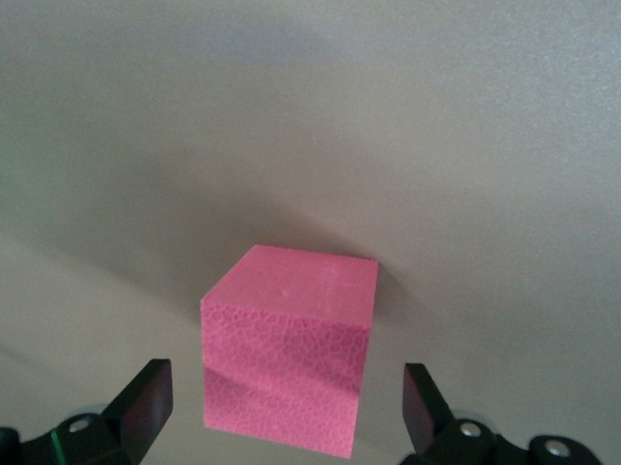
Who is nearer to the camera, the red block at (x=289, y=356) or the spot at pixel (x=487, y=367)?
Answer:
red block at (x=289, y=356)
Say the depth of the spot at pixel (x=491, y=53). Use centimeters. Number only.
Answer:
13.9
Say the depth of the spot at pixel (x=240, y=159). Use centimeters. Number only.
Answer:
17.4
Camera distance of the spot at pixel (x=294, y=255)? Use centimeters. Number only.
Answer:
17.9
